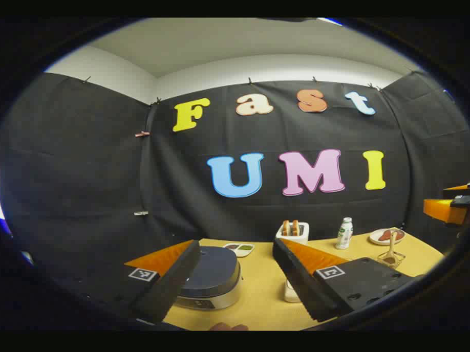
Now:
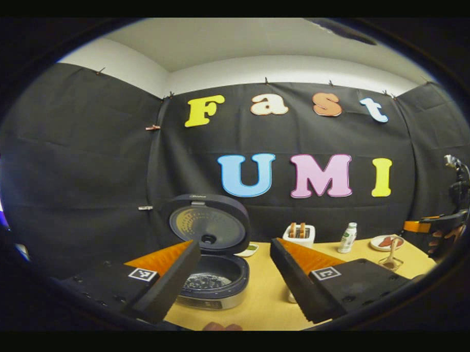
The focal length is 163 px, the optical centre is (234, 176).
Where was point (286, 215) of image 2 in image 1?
[280, 213]
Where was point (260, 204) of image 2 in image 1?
[253, 203]
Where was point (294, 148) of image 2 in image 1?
[282, 146]
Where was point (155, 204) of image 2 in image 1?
[150, 209]
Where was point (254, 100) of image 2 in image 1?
[238, 100]
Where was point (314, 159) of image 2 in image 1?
[303, 156]
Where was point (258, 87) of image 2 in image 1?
[243, 88]
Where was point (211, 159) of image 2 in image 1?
[200, 162]
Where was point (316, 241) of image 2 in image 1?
[311, 238]
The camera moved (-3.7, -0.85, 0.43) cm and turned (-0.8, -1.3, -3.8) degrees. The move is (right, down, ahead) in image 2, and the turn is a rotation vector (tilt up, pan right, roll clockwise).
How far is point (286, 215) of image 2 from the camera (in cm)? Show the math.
In image 1: (280, 213)
Lens distortion: too large to triangulate
Depth ~ 87.5 cm
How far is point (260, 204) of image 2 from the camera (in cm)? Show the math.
In image 1: (253, 203)
Lens distortion: small
Corrected for the turn = (253, 203) rotated by (0.8, 1.3, 3.8) degrees = (255, 202)
Parallax in x = 255 - 260 = -5 px, too small to triangulate
Depth ~ 92.4 cm
